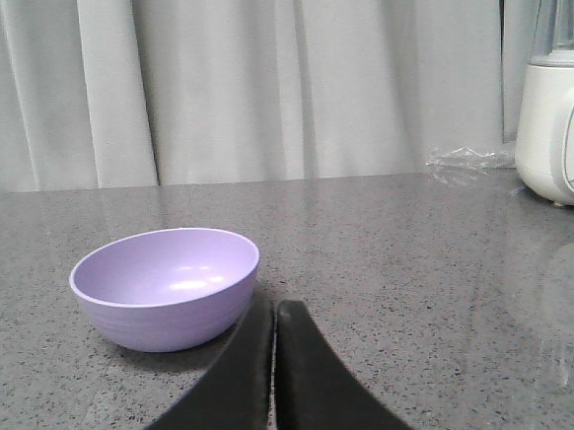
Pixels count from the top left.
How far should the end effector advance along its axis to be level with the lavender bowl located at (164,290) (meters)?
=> 0.252
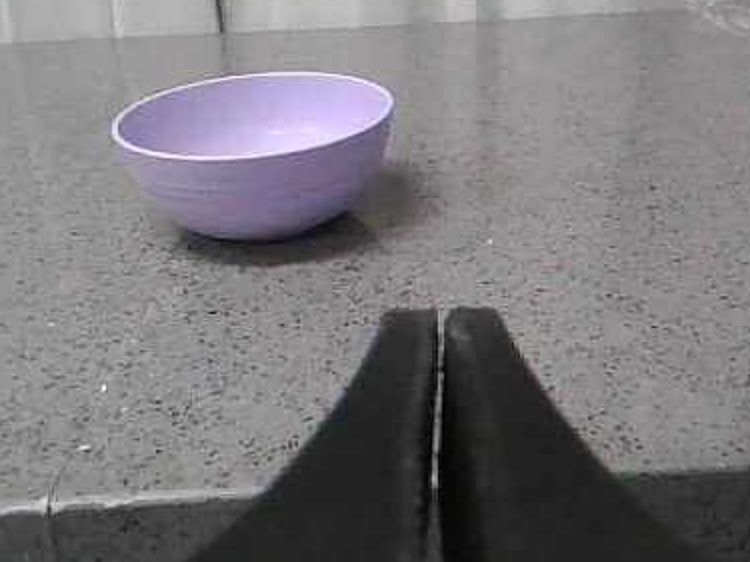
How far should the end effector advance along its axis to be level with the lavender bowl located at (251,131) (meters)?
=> 0.401
